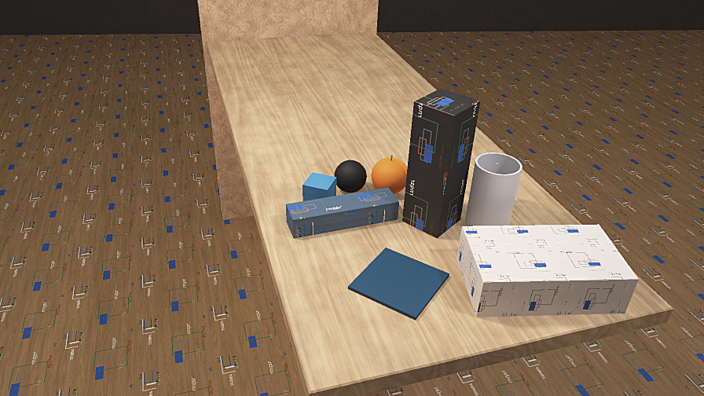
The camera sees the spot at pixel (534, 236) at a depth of 31.5 inches.
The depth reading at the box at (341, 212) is 34.8 inches.
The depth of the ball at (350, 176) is 37.7 inches.
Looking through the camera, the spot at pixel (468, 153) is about 33.9 inches away.
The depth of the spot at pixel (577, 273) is 29.0 inches.
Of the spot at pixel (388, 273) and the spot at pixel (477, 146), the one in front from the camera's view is the spot at pixel (388, 273).
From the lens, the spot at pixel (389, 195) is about 36.4 inches away.
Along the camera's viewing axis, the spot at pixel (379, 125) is 48.1 inches out.
